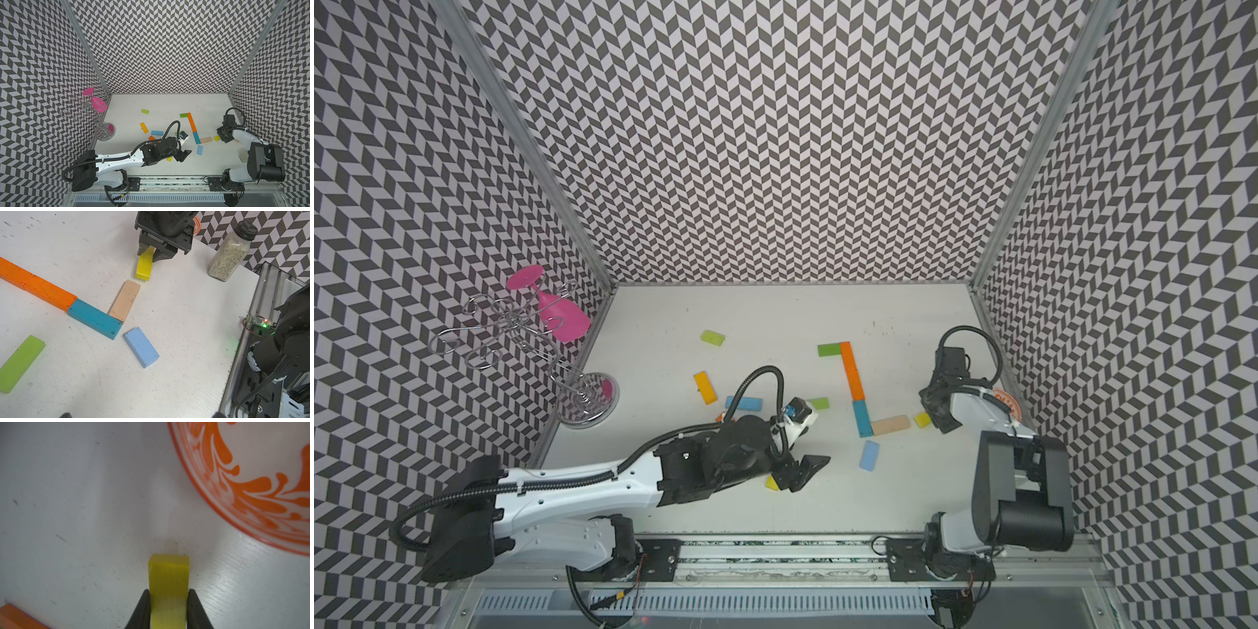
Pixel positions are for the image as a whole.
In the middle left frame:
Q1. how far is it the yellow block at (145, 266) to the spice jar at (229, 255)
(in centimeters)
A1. 17.3 centimeters

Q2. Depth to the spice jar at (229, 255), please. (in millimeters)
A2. 378 millimeters

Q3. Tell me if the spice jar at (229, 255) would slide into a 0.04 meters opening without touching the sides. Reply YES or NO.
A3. NO

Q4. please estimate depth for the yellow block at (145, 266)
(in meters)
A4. 0.387 meters

